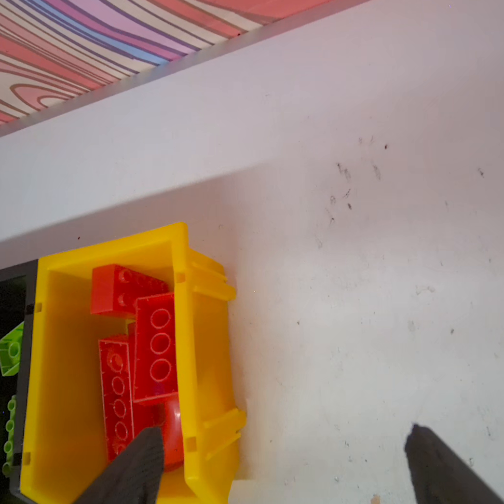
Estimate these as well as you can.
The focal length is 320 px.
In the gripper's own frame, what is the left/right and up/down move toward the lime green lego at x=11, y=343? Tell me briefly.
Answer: Move 0.238 m to the left and 0.106 m down.
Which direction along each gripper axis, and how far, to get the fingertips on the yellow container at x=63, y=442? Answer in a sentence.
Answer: It's 0.144 m to the left, 0.113 m down and 0.084 m forward in the gripper's frame.
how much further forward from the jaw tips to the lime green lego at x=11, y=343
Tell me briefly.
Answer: About 0.170 m.
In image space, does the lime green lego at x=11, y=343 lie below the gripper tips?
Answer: No.
